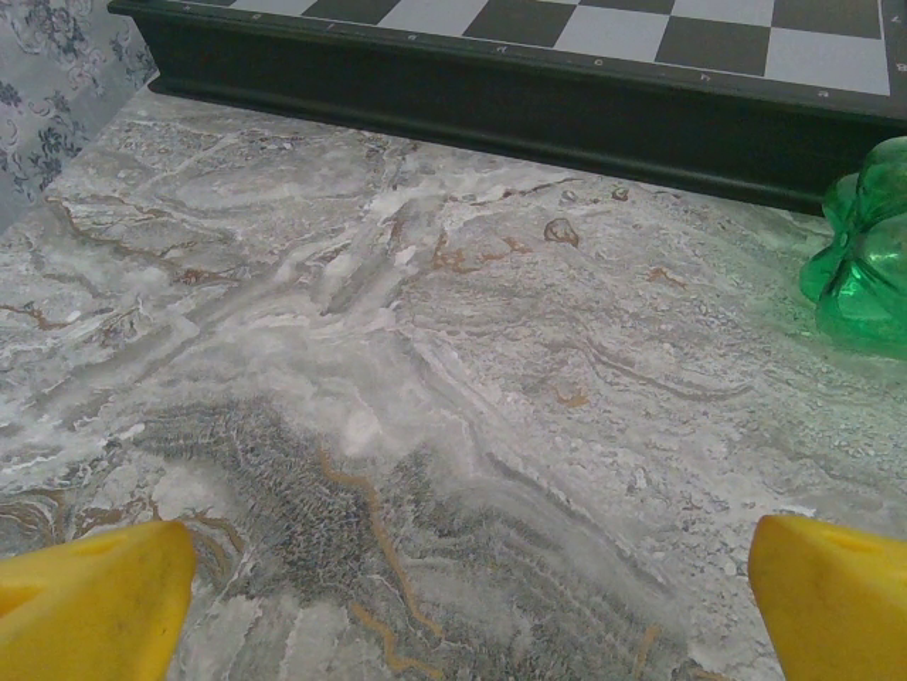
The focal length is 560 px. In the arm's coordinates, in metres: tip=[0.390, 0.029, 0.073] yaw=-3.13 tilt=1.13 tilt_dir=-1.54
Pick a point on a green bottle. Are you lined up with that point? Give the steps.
Green bottle: at (855, 283)
Where the gripper would land, going straight down: (476, 626)
Gap right in the image ≈ 0.105 m
Gap up in the image ≈ 0.077 m
Image right, in the arm's axes = (cos(yaw), sin(yaw)) = (cos(-3.13), sin(-3.13)) = (-1.000, -0.012)
Image up, in the arm's axes = (-sin(yaw), cos(yaw)) = (0.012, -1.000)
Move = gap right × image right + gap up × image up = 0.105 × (-1.000, -0.012) + 0.077 × (0.012, -1.000) = (-0.104, -0.078) m
New position = tip + move = (0.390, 0.029) + (-0.104, -0.078) = (0.286, -0.049) m
Distance to move = √((-0.104)² + (-0.078)²) = 0.130 m
Lined up (within 0.02 m)? 0.130 ≥ 0.02, so no
